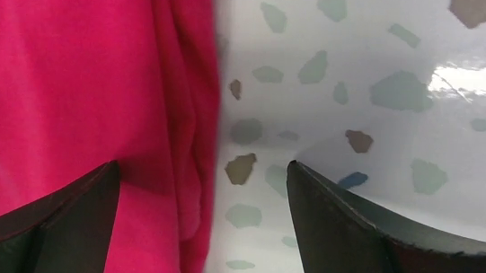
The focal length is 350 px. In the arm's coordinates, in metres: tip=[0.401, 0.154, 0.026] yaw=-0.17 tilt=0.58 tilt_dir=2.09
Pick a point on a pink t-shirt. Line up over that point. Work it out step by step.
Pink t-shirt: pixel (64, 55)
Spot straight below the gripper: (209, 162)
Error right in the image: about -0.056 m
Error up in the image: about 0.046 m
Image right, in the arm's axes = (cos(yaw), sin(yaw)) = (cos(-0.17), sin(-0.17)) = (0.986, -0.169)
Image up, in the arm's axes = (-sin(yaw), cos(yaw)) = (0.169, 0.986)
Move = error right * image right + error up * image up = -0.056 * (0.986, -0.169) + 0.046 * (0.169, 0.986) = (-0.047, 0.055) m
Target = tip + move = (0.401, 0.154) + (-0.047, 0.055) = (0.354, 0.209) m
Distance to move = sqrt((-0.047)^2 + 0.055^2) = 0.072 m
Lined up before the move (within 0.02 m)? 0.072 >= 0.02, so no
